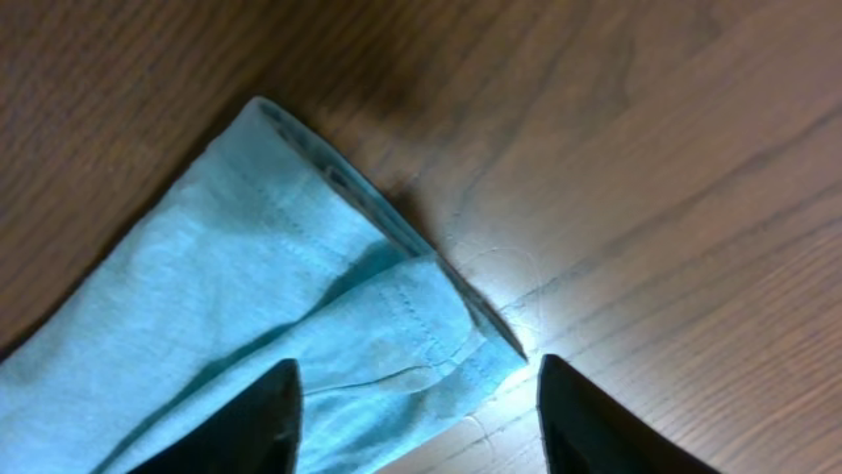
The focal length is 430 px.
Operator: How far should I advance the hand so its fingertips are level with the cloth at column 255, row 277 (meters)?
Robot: 0.061m
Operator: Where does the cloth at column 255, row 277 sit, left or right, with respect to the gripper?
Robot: left
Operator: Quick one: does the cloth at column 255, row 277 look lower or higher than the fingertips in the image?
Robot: higher
